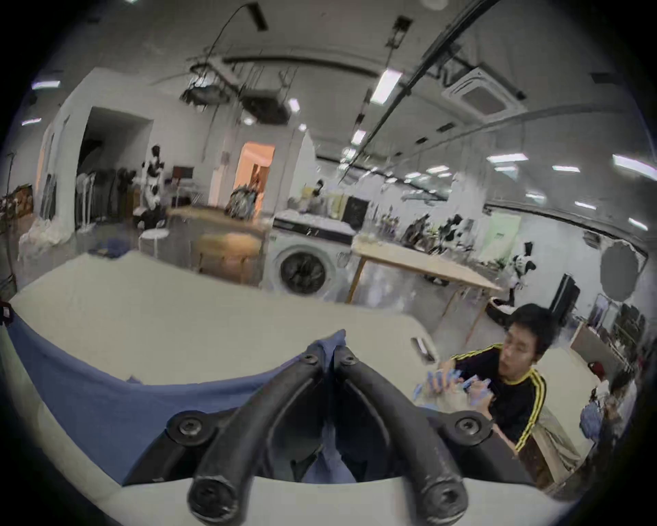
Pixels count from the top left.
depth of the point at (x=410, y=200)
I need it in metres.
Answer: 7.504 metres
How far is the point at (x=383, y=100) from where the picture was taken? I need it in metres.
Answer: 2.991 metres
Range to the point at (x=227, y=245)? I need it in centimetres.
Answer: 167.6 centimetres
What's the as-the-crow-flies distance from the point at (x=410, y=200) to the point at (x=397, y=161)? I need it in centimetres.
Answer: 176.6 centimetres
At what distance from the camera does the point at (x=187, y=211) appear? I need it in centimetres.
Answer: 135.1 centimetres
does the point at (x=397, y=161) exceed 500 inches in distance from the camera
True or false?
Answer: false
